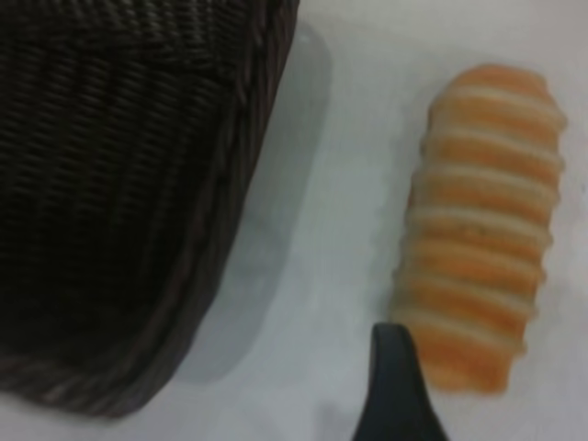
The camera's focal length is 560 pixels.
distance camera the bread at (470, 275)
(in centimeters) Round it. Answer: 24cm or so.
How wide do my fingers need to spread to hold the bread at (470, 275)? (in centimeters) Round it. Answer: Around 6cm, I'd say.
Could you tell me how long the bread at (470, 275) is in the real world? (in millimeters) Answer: It's about 152mm long.
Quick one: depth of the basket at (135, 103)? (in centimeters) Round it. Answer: I'd say 32cm.
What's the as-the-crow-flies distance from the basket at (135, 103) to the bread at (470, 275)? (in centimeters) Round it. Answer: Best guess: 21cm.
